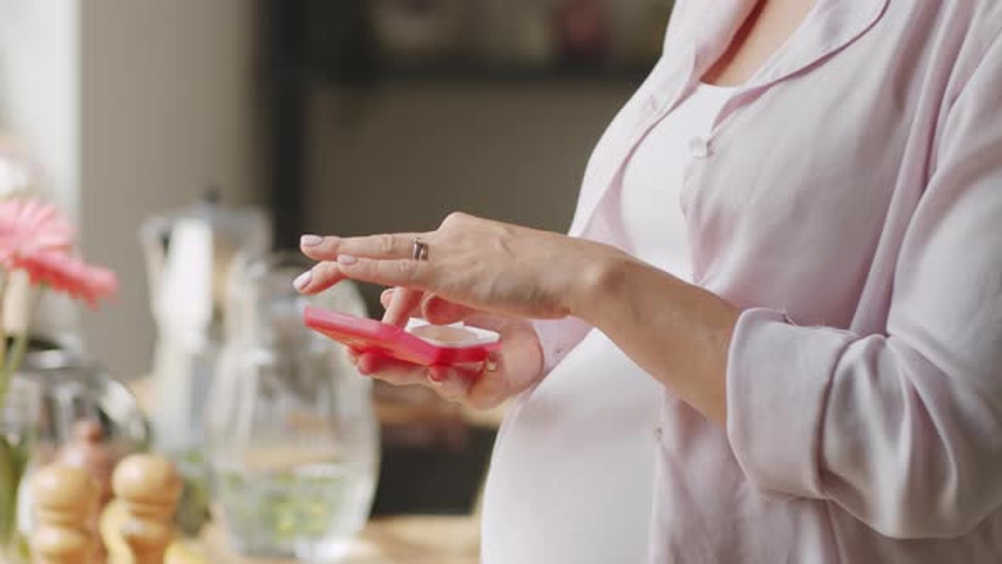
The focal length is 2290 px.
**How far is the pink smartphone from me, looking through this camera?
[A] 0.38 m [B] 1.22 m [C] 0.83 m [D] 0.56 m**
[B] 1.22 m

